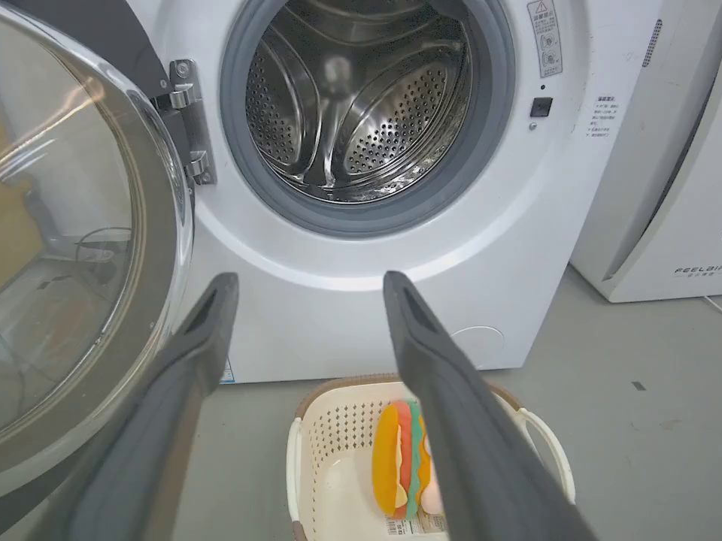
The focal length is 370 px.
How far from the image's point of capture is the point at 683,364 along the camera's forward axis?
2.539 ft

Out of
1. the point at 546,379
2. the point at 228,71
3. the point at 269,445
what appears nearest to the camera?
the point at 228,71

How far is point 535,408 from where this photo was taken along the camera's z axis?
0.678 m

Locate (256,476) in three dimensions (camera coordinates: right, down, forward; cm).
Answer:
(-16.0, 31.6, 55.2)

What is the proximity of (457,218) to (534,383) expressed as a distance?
0.395 meters

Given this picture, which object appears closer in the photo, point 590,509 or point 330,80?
point 590,509

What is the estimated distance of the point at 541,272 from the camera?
1.908 feet

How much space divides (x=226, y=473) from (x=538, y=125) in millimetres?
657

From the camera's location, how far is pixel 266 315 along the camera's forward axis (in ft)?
1.853

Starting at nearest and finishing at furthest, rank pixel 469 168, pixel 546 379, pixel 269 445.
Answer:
pixel 469 168
pixel 269 445
pixel 546 379

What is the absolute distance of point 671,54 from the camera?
66.9cm

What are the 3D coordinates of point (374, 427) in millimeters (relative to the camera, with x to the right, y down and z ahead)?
(19, 239, 572)

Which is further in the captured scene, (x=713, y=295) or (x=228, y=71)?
(x=713, y=295)

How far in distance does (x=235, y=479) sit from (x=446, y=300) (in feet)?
1.393

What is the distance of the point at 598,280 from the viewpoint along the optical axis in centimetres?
93.3

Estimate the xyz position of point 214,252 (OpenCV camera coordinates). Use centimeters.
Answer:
(-20.3, -2.5, 48.7)

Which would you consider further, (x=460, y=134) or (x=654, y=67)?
(x=654, y=67)

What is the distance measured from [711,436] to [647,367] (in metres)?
0.148

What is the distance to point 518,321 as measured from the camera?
2.092ft

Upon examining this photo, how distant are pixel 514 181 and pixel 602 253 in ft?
1.791

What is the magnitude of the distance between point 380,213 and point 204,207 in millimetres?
241

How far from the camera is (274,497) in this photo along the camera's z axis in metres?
0.528

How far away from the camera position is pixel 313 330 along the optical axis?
59.5cm
